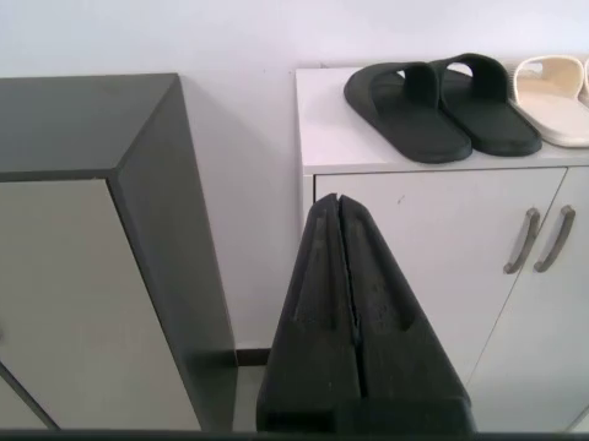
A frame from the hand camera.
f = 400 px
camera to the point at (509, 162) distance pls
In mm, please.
Depth: 378 millimetres.
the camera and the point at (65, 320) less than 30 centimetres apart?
no
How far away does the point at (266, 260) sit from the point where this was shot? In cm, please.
Depth: 83.4 centimetres.
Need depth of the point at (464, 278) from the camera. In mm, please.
I'd estimate 475 millimetres.
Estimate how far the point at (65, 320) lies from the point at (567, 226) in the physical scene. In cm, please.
60.5 centimetres or so.
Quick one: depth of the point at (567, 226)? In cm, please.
I'd say 41.6 centimetres.
